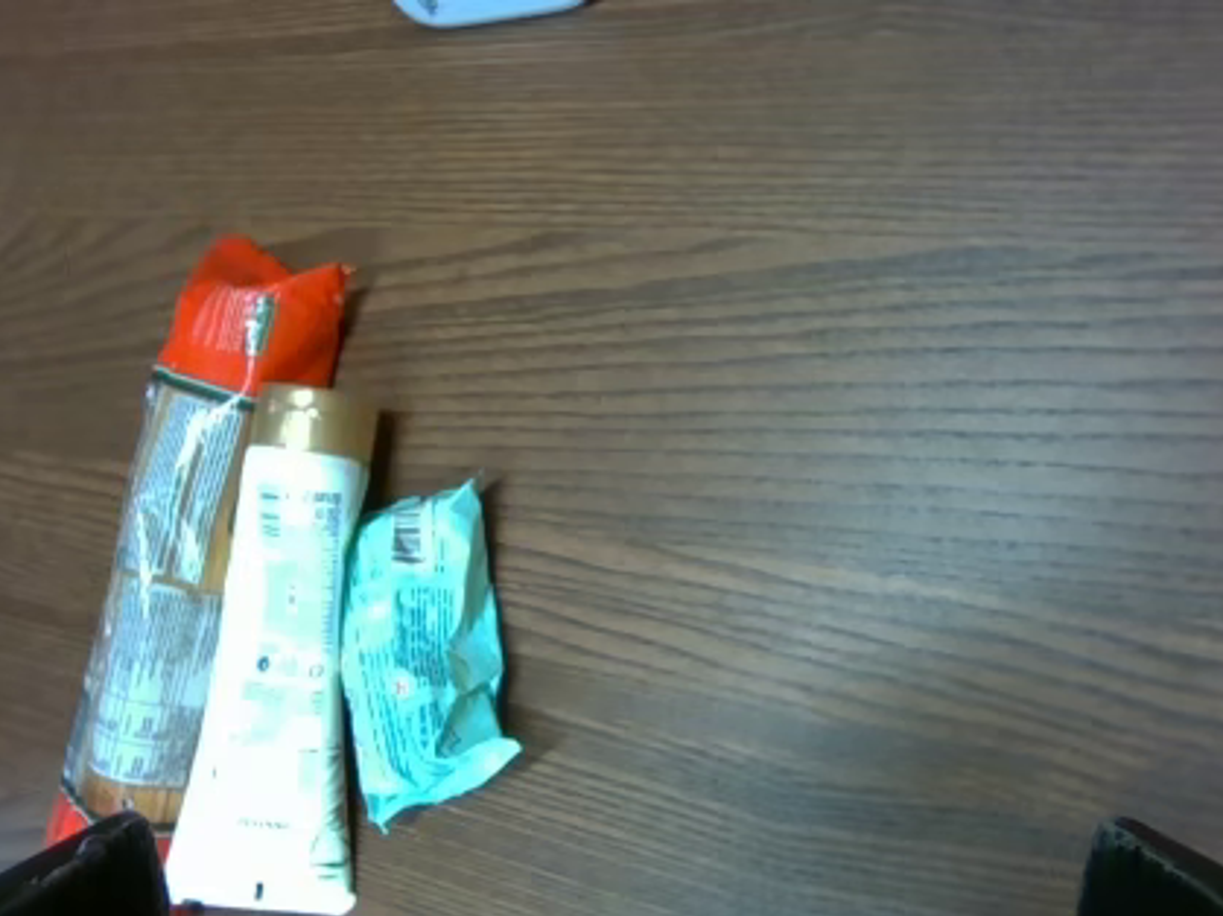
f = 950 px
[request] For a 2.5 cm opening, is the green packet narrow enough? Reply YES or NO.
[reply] NO
